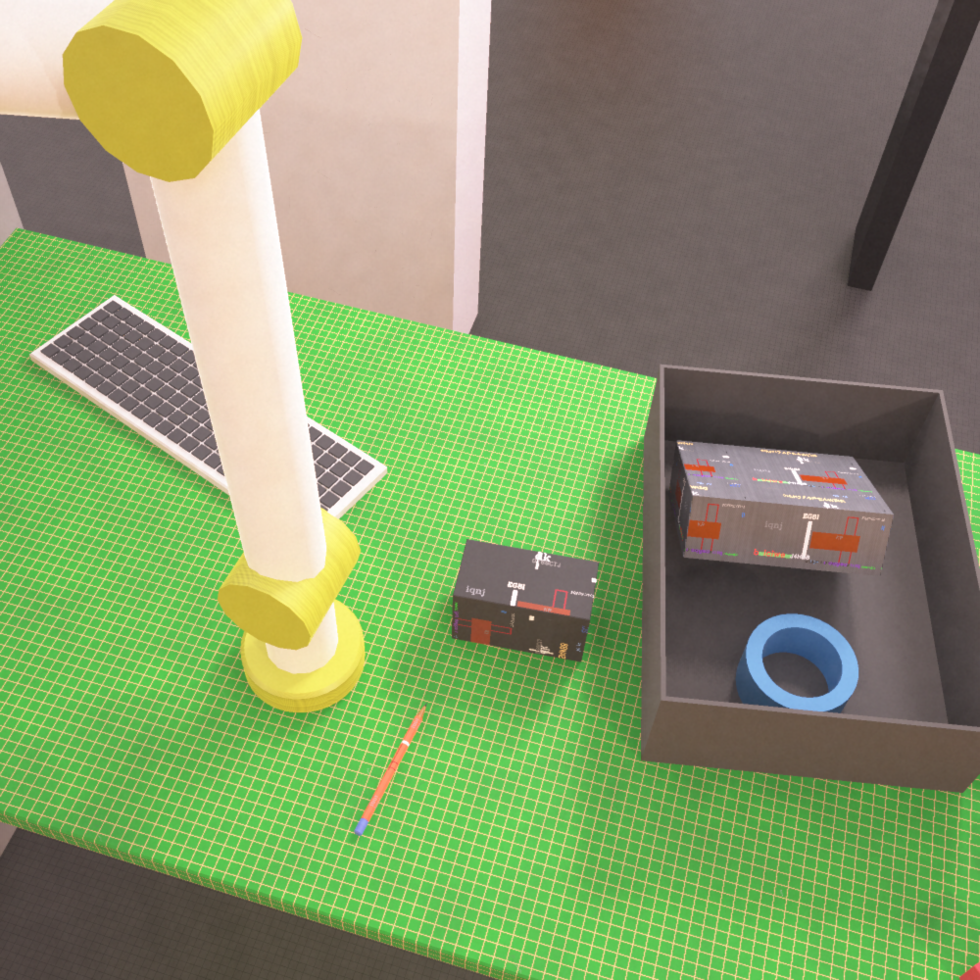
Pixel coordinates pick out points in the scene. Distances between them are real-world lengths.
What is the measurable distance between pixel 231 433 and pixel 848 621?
2.232 feet

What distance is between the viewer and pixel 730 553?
1.119 metres

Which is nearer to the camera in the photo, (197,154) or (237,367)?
(197,154)

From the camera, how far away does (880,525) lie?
1101mm

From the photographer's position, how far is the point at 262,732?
1.087m

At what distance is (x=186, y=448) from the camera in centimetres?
127.2

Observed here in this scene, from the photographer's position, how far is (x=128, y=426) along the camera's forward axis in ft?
4.288

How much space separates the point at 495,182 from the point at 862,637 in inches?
83.05

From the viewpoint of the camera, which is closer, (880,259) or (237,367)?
(237,367)

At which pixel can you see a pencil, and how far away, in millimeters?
(389,772), 1060 millimeters

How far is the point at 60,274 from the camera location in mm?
1458

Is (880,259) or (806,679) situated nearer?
(806,679)

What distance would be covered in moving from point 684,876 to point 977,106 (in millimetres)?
2983

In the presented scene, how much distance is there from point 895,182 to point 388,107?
1.185 m

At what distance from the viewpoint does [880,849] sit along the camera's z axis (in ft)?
3.419

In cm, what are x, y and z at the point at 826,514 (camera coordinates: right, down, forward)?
(31.9, 2.3, 109.9)

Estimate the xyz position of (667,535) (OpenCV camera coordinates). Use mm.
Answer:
(190, 49, 1243)

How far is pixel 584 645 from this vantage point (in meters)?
1.121
